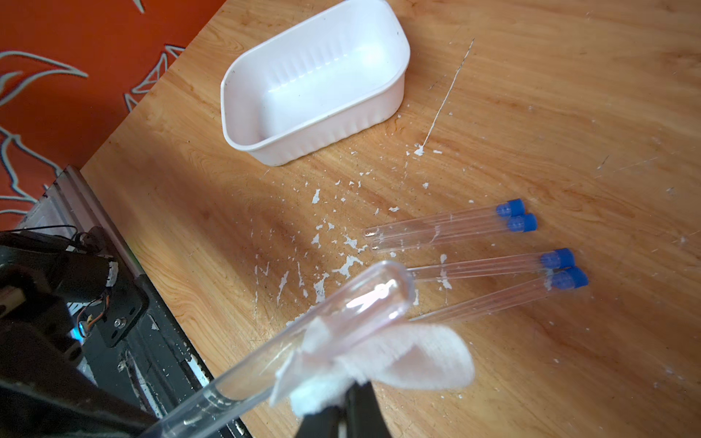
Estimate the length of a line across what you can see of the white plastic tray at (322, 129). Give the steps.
True span ≈ 17.1 cm
Edges: (287, 29), (341, 139)
Span in pixels = √((341 - 287)² + (139 - 29)²) = 123 px
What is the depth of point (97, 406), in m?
0.11
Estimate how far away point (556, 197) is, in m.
0.25
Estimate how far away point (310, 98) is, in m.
0.38
